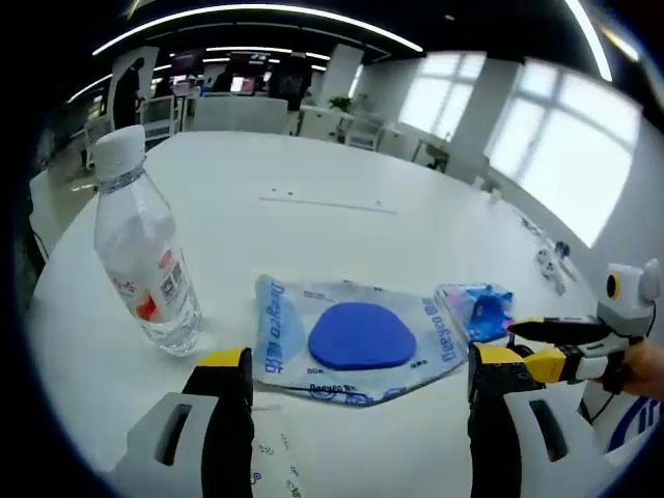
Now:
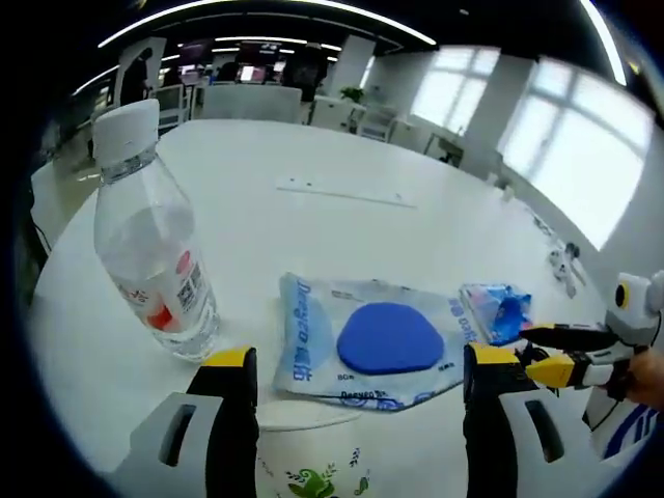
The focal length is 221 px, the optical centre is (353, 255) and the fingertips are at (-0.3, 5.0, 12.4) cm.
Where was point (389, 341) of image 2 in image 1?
[359, 338]
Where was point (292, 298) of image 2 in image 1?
[265, 297]
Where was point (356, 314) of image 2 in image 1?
[327, 313]
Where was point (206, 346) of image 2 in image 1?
[189, 340]
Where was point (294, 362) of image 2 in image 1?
[266, 355]
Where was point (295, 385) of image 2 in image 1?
[267, 376]
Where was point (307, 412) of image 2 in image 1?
[278, 403]
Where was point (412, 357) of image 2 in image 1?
[383, 354]
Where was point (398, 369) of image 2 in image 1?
[369, 365]
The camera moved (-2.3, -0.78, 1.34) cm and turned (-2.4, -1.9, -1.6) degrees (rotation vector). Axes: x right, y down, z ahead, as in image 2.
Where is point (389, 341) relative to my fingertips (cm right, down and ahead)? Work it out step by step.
Match in image 1: (359, 338)
Lens distortion: too large to triangulate
Depth by eye: about 19.2 cm
Right of the camera: about 3.4 cm
Down from the camera: about 8.0 cm
Offset = (right, down, depth) - fingertips = (3.4, 8.0, 19.2) - (-0.3, 5.0, 12.4) = (3.7, 3.0, 6.8) cm
Between the fingers? no
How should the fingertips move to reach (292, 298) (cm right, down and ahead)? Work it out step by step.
Match in image 1: (265, 297)
Lens distortion: too large to triangulate
Depth by eye: about 17.5 cm
Right of the camera: about -5.1 cm
Down from the camera: about 3.5 cm
Offset = (right, down, depth) - fingertips = (-5.1, 3.5, 17.5) - (-0.3, 5.0, 12.4) = (-4.8, -1.5, 5.1) cm
Between the fingers? no
